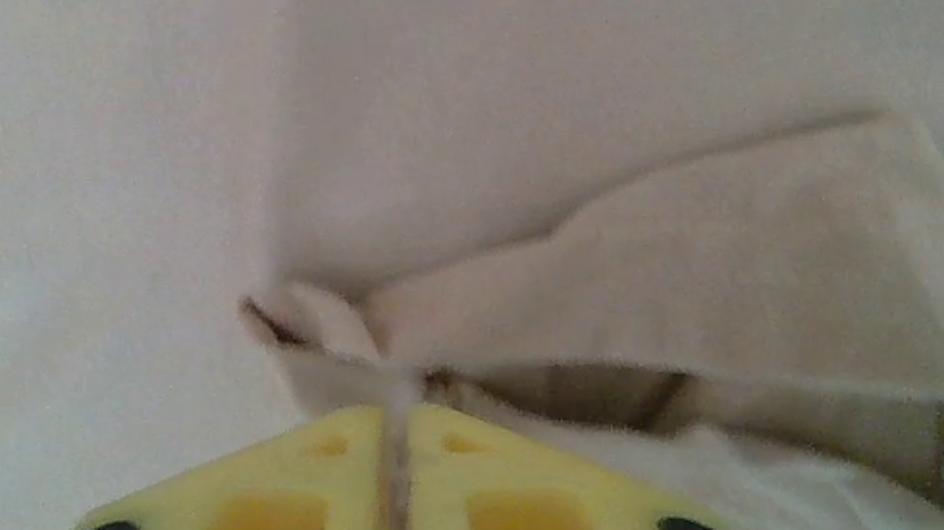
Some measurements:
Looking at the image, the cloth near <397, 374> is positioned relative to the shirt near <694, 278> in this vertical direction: down.
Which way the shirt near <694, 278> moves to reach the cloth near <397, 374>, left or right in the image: left.
